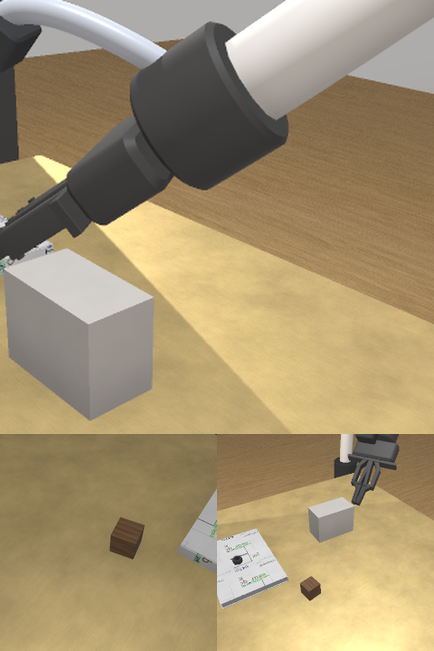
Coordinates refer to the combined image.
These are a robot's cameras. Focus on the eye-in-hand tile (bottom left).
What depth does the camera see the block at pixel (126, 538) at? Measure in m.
0.280
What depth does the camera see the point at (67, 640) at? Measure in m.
0.240
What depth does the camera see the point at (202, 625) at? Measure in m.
0.253
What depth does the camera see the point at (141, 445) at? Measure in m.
0.436
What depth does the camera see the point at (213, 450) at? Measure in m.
0.436
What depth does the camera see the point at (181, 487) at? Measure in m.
0.376
